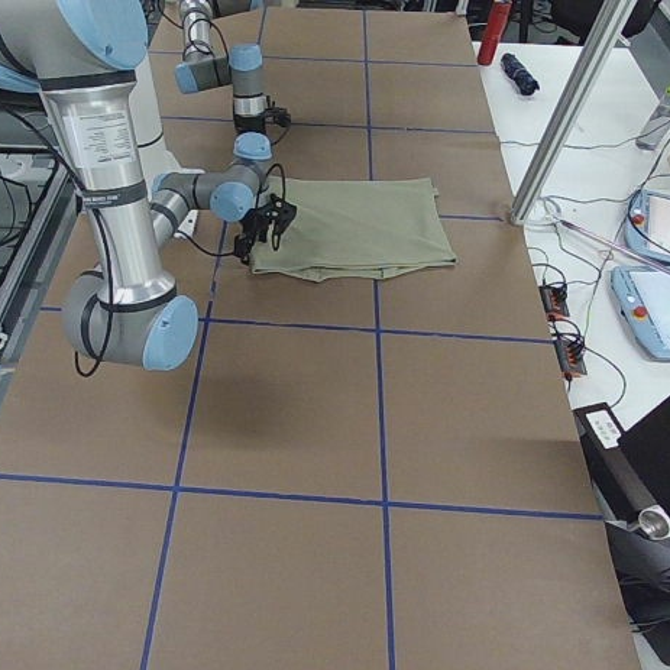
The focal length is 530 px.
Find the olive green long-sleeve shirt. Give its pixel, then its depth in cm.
(340, 227), 142.5 cm
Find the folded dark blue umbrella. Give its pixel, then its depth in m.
(512, 67), 2.036 m
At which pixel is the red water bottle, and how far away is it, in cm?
(498, 20), 199.1 cm
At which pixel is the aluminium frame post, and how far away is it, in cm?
(611, 22), 101.6 cm
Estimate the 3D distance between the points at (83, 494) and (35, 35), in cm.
76.4
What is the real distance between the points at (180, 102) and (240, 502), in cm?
136.1
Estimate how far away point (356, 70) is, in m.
1.888
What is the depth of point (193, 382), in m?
1.156
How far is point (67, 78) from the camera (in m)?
0.614
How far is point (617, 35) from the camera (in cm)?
102.1
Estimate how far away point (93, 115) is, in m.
0.650
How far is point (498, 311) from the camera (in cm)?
127.0
